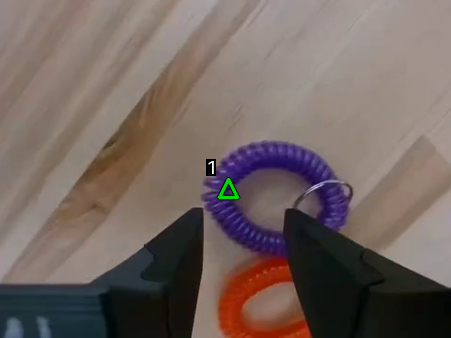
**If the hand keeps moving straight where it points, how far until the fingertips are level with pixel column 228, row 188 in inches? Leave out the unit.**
0.3

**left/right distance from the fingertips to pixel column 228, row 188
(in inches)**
0.3 left

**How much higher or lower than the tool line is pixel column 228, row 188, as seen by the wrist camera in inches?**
0.4 up

